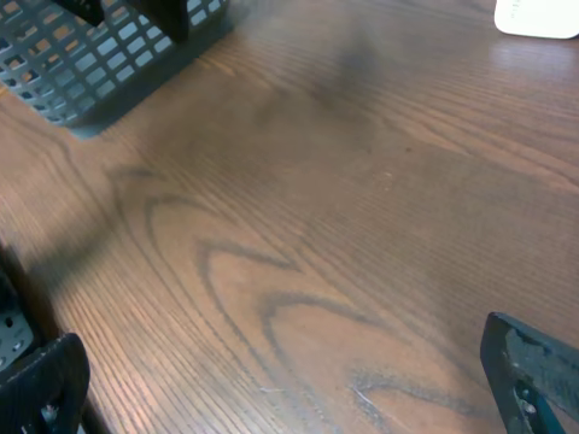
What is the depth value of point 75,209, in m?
Roughly 0.492 m.

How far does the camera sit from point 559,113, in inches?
Somewhere near 14.4 in.

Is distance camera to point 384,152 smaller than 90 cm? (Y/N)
Y

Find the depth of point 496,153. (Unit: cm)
That's 36.0 cm.

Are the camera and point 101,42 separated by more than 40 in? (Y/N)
N

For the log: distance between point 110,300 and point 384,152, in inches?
~12.3 in

